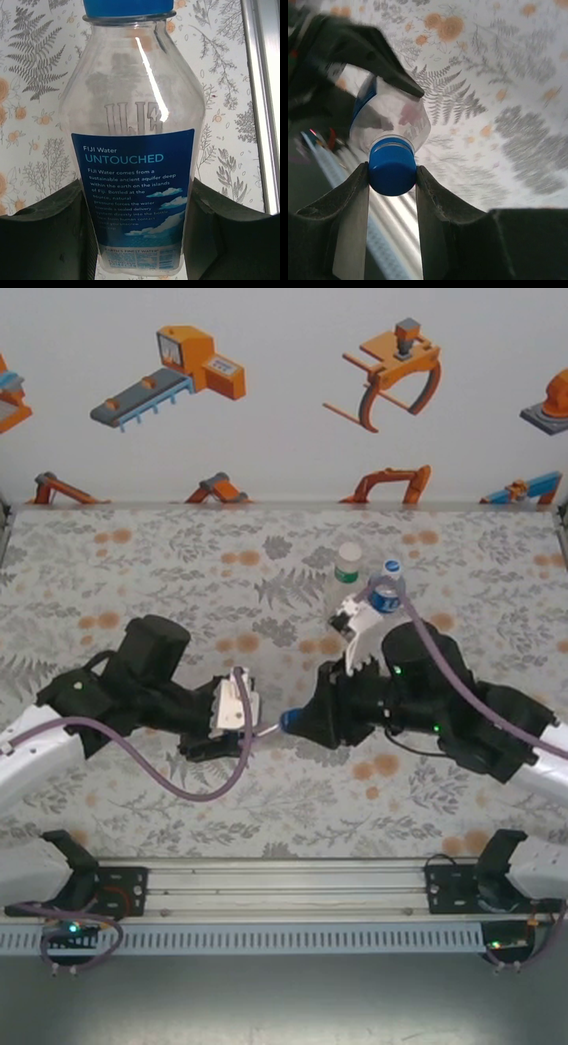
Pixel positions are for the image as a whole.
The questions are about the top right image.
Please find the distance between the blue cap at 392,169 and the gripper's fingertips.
Roughly 0.016 m.
